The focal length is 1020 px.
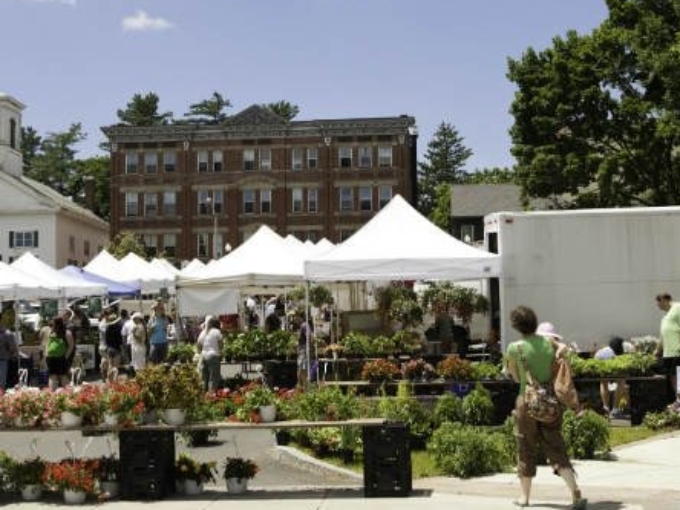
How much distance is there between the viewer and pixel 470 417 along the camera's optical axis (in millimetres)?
14830

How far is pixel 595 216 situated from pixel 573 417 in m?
6.94

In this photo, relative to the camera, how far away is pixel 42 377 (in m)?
26.8

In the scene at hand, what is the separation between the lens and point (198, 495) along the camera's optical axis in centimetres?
1132

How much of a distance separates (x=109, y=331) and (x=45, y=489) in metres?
14.0

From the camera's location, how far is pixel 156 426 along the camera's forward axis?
36.3 ft

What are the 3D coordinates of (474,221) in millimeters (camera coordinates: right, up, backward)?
(9804, 2469, -74716)

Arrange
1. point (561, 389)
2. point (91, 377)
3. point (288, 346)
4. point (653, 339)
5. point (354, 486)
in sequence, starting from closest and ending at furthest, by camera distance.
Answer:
1. point (561, 389)
2. point (354, 486)
3. point (653, 339)
4. point (288, 346)
5. point (91, 377)

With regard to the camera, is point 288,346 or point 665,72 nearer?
point 288,346

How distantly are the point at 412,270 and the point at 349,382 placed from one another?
2.41 metres

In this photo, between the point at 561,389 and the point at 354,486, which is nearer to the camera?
the point at 561,389

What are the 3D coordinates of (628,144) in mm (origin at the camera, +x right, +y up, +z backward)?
(12954, 4950, -45756)

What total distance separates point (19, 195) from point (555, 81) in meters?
45.2

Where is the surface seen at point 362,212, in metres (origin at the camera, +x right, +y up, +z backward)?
(1.71, 3.30, -78.58)

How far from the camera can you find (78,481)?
1085 centimetres

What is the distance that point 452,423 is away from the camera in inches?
512

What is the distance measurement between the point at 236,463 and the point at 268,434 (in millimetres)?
5002

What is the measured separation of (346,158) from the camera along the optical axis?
78869mm

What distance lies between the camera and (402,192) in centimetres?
7855

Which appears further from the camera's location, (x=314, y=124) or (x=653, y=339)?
(x=314, y=124)

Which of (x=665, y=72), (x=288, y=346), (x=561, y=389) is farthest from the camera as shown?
(x=665, y=72)

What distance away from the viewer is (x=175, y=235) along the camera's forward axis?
79.9 metres

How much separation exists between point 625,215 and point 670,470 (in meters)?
7.93
